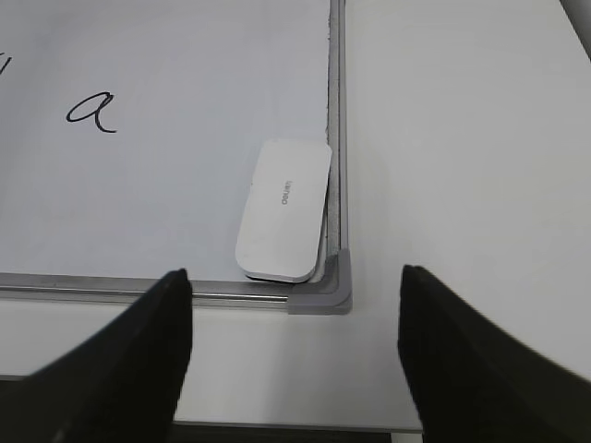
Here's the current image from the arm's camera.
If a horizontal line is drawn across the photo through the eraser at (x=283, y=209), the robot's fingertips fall below it.
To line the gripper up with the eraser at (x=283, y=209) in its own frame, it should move 3 millimetres left and 80 millimetres down.
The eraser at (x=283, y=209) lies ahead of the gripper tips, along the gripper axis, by 229 millimetres.
